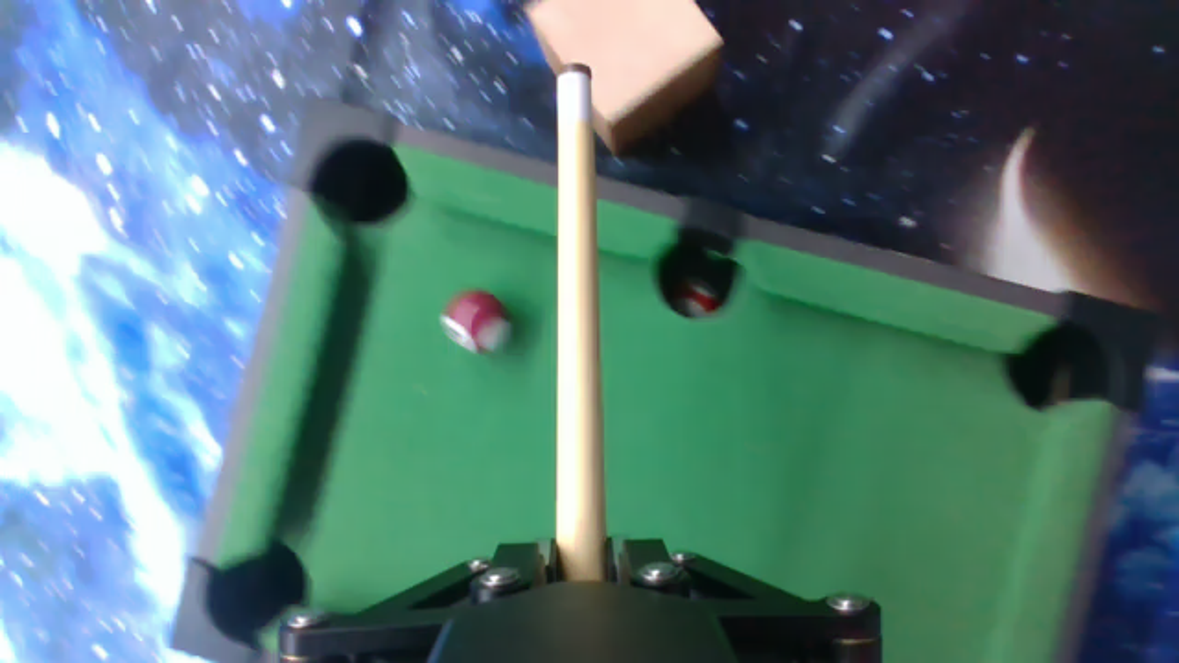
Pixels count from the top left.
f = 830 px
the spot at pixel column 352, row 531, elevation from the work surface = 50 millimeters
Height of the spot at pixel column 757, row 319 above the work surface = 52 millimeters
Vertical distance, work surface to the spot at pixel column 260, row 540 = 62 millimeters
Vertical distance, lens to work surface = 395 millimeters
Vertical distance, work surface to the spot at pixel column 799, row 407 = 51 millimeters
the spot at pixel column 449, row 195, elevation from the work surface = 64 millimeters
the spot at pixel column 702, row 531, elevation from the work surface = 51 millimeters
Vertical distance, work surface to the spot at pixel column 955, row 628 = 52 millimeters
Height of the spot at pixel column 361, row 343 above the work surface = 51 millimeters
